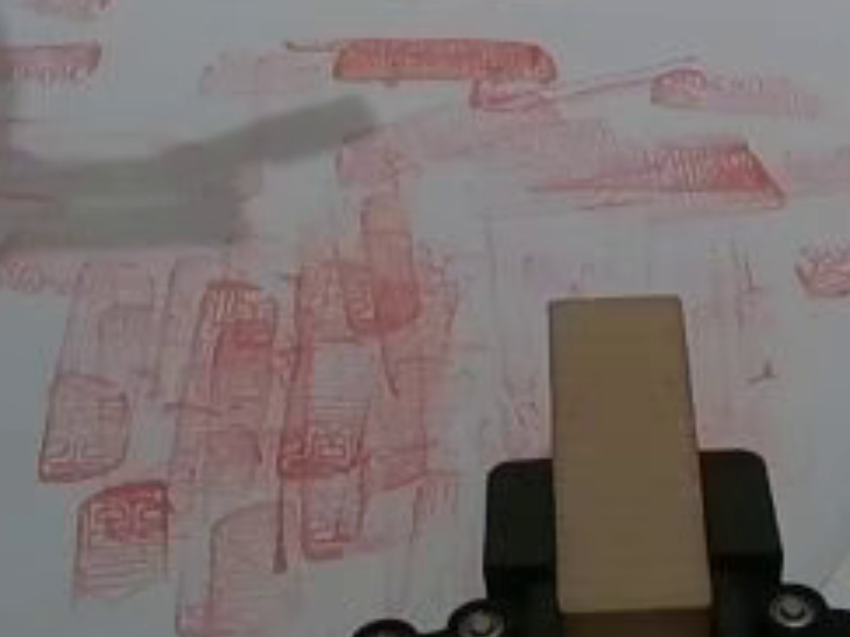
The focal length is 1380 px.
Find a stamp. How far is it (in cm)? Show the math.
Pixel: (627, 470)
Endpoints: (555, 517), (705, 512)
Size in the image = √((705 − 555)² + (517 − 512)²) = 150 px
Real size ≈ 1.7 cm
Distance from the camera = focal length × real size ÷ size in the image = 1380 × 1.7 ÷ 150 = 15.6 cm
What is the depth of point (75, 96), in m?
0.255
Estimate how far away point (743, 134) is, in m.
0.262
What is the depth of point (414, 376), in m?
0.216
